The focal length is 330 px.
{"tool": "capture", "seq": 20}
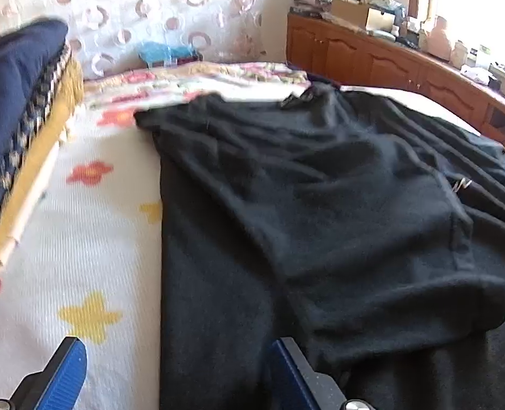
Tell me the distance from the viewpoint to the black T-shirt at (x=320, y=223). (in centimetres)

18.8 centimeters

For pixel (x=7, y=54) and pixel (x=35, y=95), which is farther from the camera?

pixel (x=35, y=95)

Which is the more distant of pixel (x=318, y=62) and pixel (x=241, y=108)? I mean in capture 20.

pixel (x=318, y=62)

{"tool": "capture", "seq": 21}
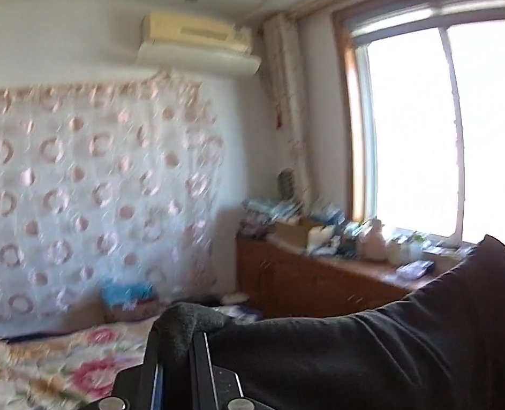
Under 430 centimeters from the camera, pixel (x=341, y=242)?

yes

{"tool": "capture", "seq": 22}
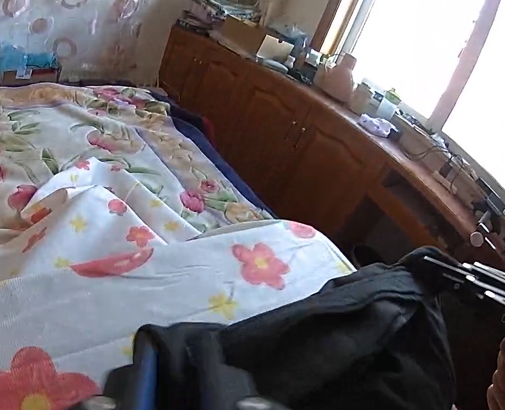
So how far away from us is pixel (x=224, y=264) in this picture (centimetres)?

25.7 centimeters

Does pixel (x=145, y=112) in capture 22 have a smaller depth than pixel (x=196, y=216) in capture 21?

yes

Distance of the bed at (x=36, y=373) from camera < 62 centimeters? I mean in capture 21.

no

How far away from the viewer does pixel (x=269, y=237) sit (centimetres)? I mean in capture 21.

211.5 centimeters

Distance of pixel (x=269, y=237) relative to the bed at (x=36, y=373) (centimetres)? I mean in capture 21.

156.7 centimeters

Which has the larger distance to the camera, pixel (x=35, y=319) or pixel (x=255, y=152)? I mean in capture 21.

pixel (x=255, y=152)

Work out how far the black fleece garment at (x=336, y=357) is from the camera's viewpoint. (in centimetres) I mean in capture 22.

14.0 centimeters

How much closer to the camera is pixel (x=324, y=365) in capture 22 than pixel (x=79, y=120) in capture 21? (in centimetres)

158.8 centimeters

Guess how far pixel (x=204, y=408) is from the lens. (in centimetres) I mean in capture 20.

10.1 centimeters

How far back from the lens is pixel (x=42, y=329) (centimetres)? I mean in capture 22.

14.8 centimeters

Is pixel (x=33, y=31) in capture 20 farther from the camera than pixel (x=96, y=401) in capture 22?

yes

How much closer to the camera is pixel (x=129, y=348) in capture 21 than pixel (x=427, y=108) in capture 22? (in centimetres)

26.9 centimeters

